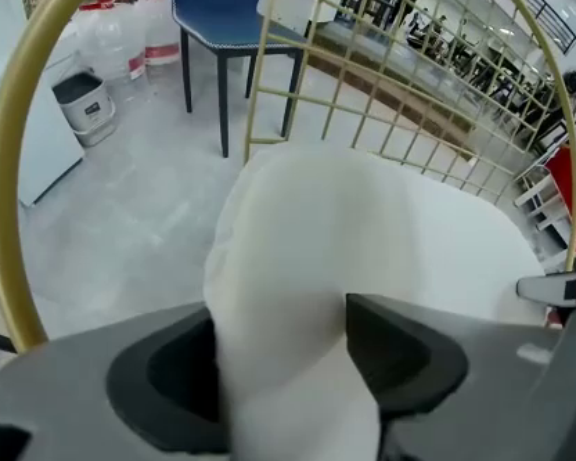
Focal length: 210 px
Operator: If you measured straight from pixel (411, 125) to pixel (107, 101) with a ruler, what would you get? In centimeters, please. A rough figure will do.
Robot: 185
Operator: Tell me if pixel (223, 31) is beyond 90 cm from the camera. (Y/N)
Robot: N
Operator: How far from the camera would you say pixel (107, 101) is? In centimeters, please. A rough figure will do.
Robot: 54
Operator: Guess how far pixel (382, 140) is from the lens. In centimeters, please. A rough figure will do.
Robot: 110
